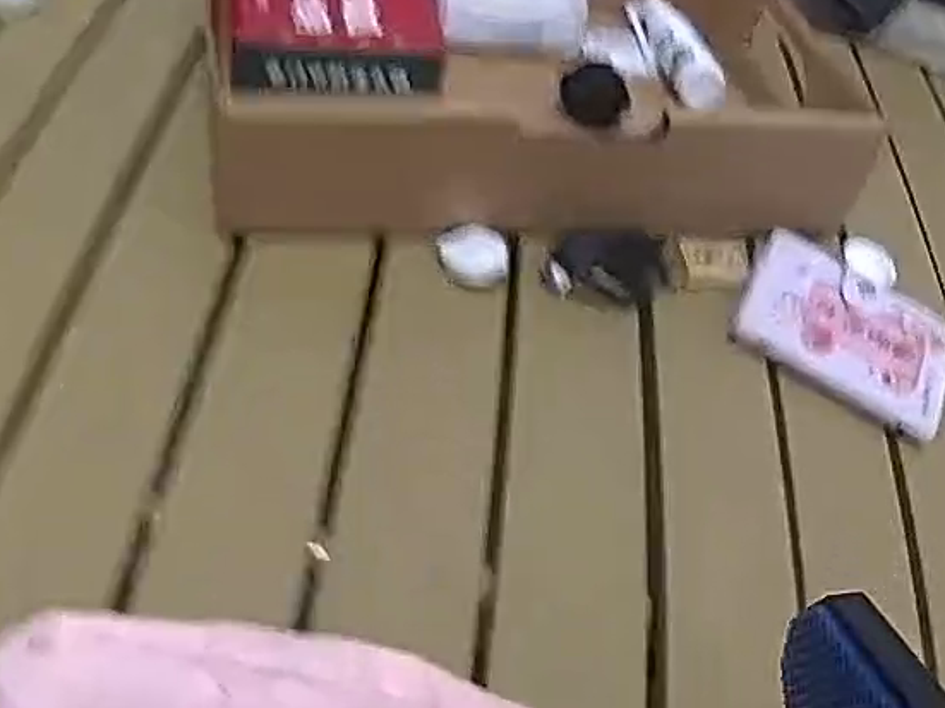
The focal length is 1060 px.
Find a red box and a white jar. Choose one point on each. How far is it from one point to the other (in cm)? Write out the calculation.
Red box: pixel (335, 11), depth ≈ 52.2 cm
White jar: pixel (475, 254), depth ≈ 44.4 cm
Difference in the image plane ≈ 13.9 cm
Depth difference = 52.2 - 44.4 = 7.8 cm
Distance = sqrt(difference in the image plane^2 + depth difference^2) = sqrt(13.9^2 + 7.8^2) = 15.9 cm
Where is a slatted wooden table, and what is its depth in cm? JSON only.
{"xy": [172, 405], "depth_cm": 38.5}
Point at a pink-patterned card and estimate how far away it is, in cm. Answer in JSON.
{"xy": [849, 331], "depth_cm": 42.5}
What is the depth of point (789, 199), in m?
0.46
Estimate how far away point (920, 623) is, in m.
0.34
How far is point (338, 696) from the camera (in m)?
0.24
